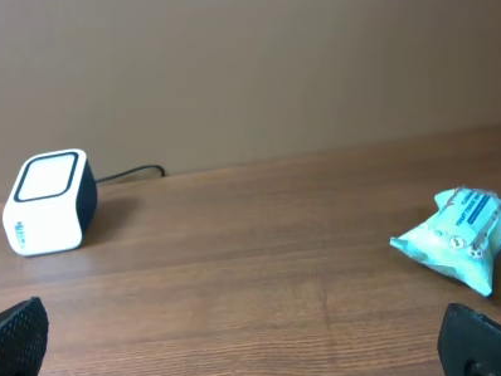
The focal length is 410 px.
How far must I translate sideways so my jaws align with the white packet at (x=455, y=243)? Close to 17.4 centimetres right.
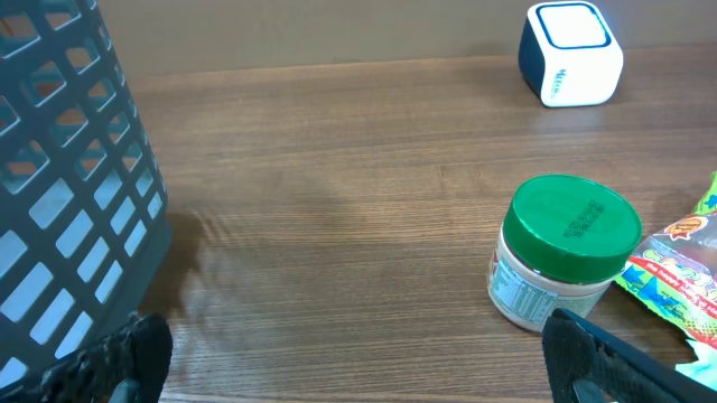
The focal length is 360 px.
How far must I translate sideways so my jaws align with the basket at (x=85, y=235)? Close to 15.6 centimetres left.
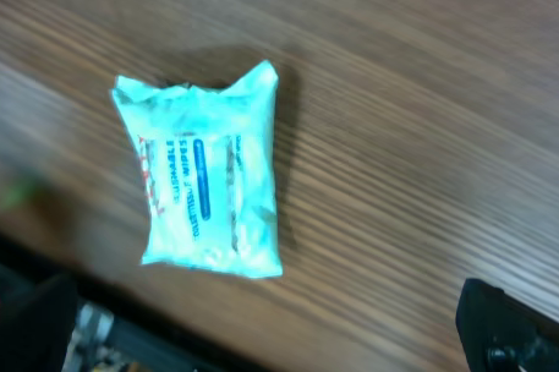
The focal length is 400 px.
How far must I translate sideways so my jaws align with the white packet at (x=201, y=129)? Close to 3.0 centimetres left.
